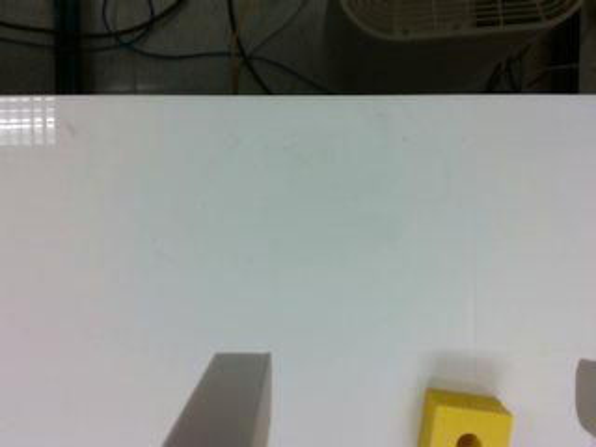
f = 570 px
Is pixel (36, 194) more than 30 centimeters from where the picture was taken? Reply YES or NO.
YES
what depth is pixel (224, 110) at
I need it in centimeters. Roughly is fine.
39 centimeters
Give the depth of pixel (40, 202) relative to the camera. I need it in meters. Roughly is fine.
0.39 meters
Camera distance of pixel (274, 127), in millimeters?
392 millimeters
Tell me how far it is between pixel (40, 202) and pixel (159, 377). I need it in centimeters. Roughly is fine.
15 centimeters
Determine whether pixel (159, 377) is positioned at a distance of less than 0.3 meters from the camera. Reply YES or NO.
NO
